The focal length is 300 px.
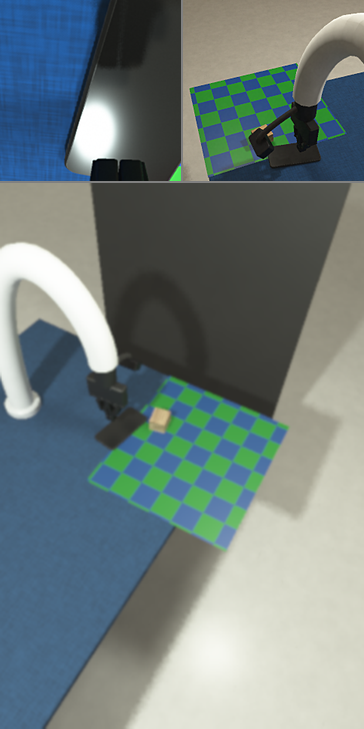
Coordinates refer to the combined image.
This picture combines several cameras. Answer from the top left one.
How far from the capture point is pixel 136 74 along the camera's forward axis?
144mm

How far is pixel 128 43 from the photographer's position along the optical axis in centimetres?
13.4

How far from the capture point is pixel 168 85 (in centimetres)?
14.8

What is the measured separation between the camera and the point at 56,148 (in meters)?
0.190

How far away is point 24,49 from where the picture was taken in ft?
0.485

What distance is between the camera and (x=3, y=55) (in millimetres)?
150

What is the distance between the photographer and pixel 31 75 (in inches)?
6.19

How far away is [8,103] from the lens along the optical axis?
16.9 cm
